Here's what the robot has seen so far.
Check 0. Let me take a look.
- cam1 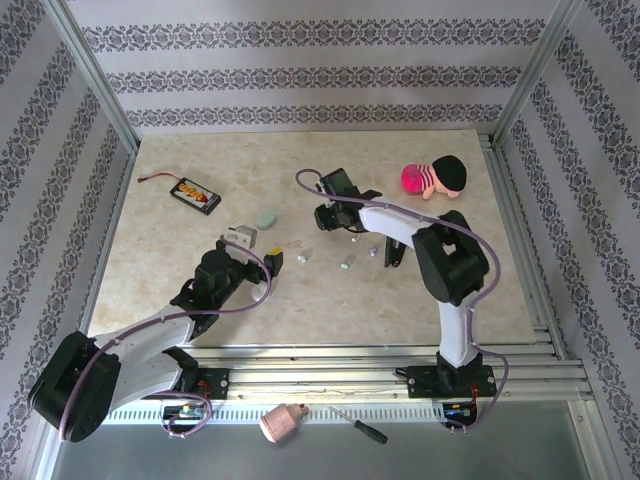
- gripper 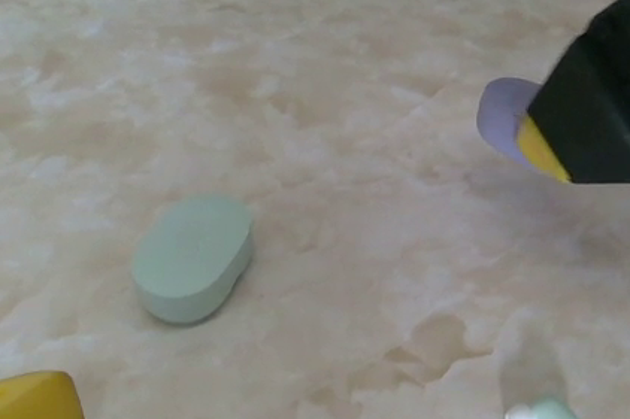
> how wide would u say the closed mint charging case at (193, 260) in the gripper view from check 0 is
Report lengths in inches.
Around 1.7 inches across.
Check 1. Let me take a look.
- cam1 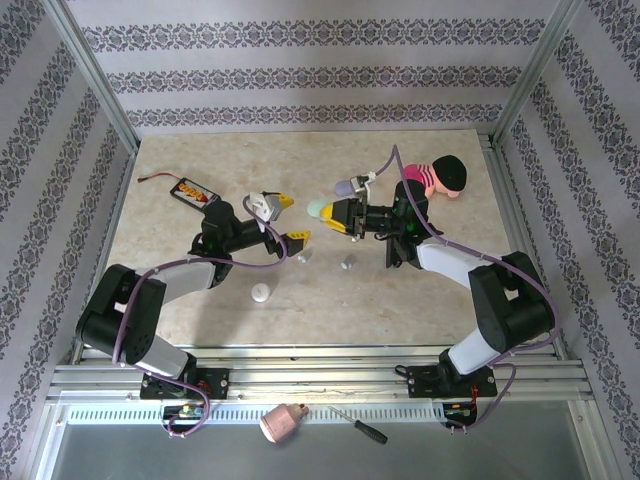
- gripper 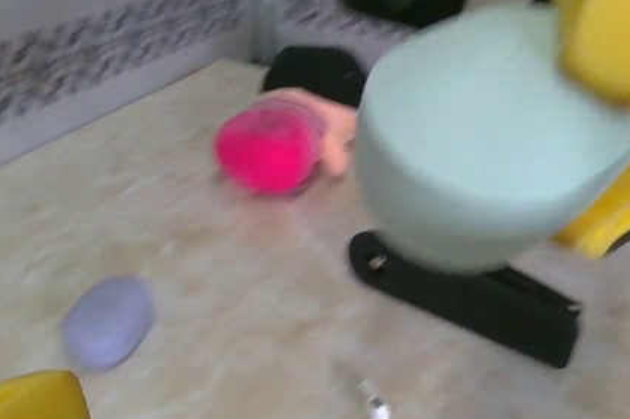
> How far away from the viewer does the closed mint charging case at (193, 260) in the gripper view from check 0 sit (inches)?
Depth: 9.6 inches.
